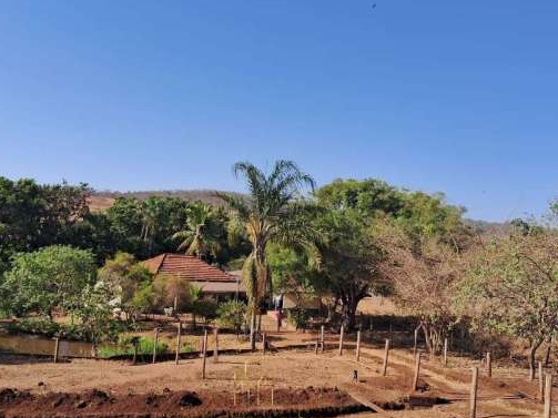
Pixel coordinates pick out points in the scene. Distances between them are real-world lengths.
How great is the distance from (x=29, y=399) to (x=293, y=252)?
18.3 meters

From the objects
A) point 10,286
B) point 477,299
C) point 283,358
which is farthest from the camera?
point 10,286

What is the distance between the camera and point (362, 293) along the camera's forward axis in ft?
102

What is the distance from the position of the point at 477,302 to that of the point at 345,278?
39.0 ft

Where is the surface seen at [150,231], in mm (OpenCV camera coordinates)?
(-11599, 2008, 50059)

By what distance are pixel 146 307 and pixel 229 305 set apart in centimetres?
429

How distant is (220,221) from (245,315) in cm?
2122

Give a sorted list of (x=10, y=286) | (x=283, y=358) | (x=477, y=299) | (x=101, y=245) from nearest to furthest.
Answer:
(x=477, y=299), (x=283, y=358), (x=10, y=286), (x=101, y=245)

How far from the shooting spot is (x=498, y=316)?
17044 millimetres

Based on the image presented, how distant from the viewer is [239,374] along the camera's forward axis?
17.8 meters

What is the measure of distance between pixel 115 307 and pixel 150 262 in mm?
12174

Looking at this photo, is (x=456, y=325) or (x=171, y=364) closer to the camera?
(x=171, y=364)

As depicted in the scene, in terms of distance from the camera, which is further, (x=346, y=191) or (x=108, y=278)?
(x=346, y=191)

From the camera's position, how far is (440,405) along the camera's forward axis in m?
15.6

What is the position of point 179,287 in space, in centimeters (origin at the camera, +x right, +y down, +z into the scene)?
(-533, 421, 2972)

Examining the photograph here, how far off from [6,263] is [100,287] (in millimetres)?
13607

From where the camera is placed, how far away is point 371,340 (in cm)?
2878

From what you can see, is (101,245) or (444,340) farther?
(101,245)

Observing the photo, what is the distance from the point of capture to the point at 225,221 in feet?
156

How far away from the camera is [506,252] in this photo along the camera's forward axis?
1729 cm

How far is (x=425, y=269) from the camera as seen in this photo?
2451 cm

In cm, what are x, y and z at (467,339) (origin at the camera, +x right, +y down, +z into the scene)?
(928, 646, 2815)

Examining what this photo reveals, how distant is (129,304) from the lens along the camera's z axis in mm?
28074
